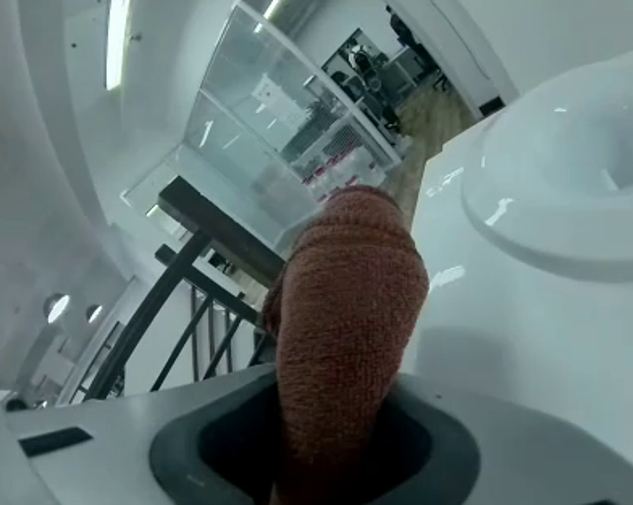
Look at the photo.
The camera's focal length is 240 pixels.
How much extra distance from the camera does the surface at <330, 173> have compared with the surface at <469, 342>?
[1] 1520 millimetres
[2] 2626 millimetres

2

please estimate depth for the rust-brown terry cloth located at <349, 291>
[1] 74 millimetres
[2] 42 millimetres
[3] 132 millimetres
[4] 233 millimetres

1

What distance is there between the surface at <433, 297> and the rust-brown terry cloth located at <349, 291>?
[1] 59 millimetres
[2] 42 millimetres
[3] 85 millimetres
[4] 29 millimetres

3

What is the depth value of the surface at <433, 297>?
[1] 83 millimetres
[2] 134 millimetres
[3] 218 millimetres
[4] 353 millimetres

2

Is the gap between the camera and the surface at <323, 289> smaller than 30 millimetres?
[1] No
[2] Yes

1

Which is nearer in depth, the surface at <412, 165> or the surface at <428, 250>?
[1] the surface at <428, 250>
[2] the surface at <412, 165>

1

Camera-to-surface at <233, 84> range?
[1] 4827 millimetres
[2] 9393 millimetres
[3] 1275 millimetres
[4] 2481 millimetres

4

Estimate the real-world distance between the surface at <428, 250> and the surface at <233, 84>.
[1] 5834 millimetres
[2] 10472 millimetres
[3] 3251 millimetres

3

